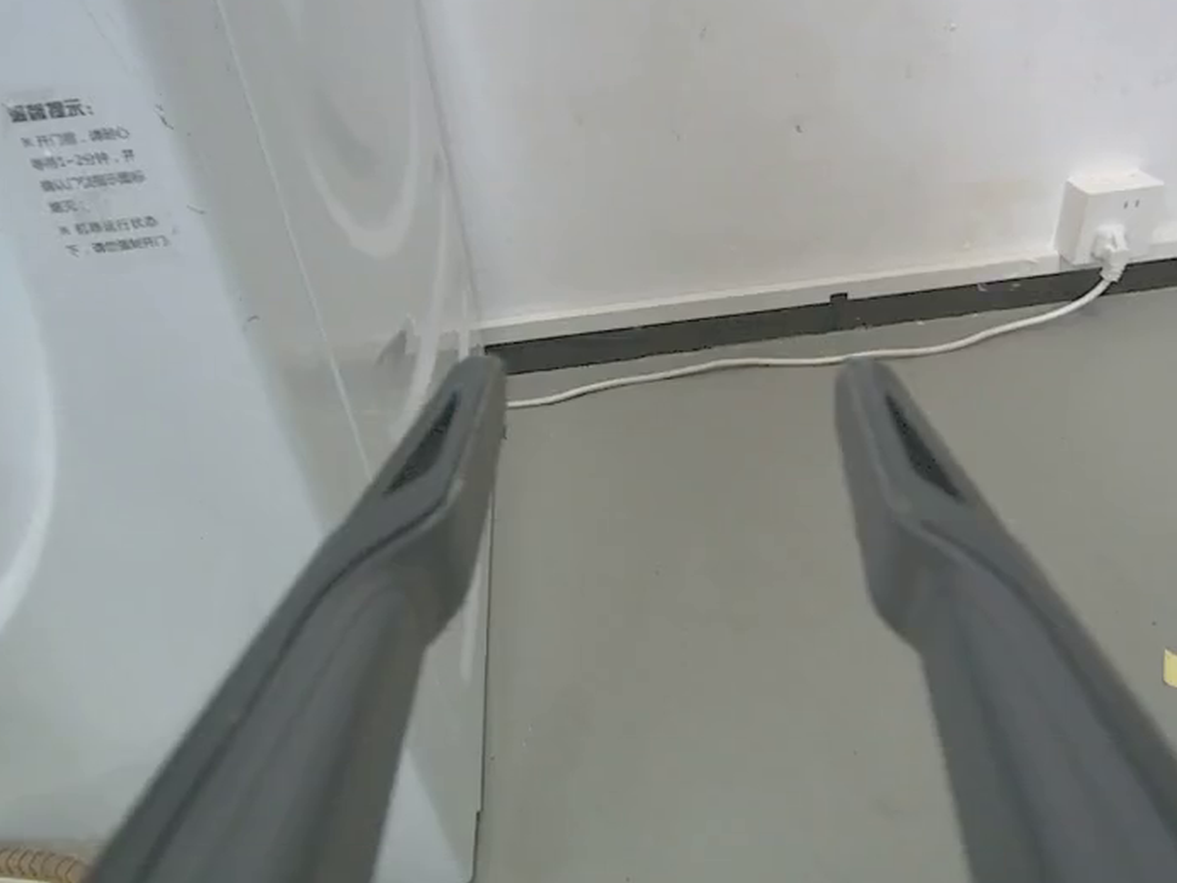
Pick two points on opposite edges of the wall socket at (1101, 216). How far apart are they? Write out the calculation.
Real size: about 10.9 cm
Opposite edges: (1058, 220), (1163, 212)
Size in pixels = sqrt((1163 - 1058)^2 + (220 - 212)^2) = 105 px
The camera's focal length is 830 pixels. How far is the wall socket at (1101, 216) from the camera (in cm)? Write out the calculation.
Depth = focal length * real size / size in pixels = 830 * 10.9 / 105 = 86.2 cm
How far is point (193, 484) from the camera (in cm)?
29.0
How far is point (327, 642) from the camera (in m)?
0.07
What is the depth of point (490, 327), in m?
0.89
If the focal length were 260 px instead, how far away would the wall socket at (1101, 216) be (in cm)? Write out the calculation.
Depth = focal length * real size / size in pixels = 260 * 10.9 / 105 = 27.0 cm
